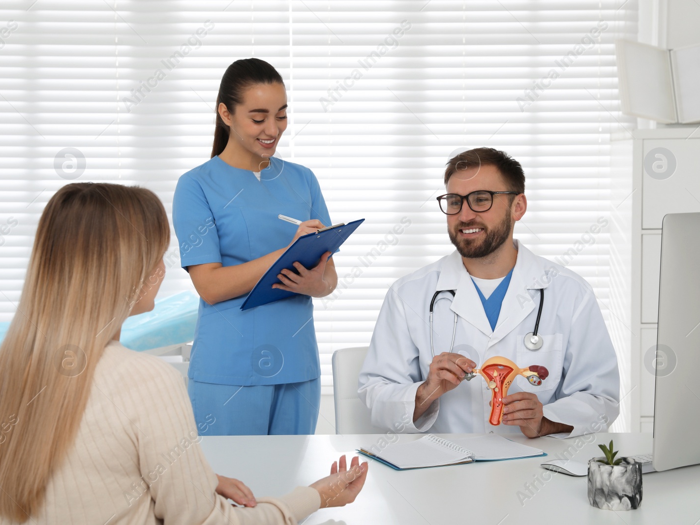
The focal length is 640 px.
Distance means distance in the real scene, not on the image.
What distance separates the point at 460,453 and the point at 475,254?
727 millimetres

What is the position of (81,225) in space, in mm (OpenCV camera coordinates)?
(-392, -54, 940)

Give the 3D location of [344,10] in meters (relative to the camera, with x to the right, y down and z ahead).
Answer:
(-0.03, -1.28, 3.24)

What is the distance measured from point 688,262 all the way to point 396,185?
7.24 ft

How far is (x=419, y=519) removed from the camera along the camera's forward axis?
113 centimetres

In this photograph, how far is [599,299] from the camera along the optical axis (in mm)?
3266

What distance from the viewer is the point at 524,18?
3256 millimetres

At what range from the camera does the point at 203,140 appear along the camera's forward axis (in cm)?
327

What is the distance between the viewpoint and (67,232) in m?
0.94

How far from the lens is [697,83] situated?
291cm

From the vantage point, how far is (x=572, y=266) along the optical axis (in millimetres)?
3285

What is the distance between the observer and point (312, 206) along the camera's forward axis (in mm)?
2256

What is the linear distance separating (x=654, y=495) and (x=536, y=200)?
2.24 meters

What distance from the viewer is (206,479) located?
0.96 meters

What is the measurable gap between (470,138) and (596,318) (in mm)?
1614

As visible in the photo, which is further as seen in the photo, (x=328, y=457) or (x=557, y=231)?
(x=557, y=231)

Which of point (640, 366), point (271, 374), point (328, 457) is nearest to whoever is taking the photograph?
point (328, 457)

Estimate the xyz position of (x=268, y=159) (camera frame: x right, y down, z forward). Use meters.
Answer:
(-0.27, -0.35, 2.15)

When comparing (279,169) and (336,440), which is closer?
(336,440)

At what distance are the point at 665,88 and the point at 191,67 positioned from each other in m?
2.30

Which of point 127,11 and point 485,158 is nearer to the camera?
point 485,158

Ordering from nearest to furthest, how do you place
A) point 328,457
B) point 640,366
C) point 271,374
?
point 328,457
point 271,374
point 640,366

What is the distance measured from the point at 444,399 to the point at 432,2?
2.21m
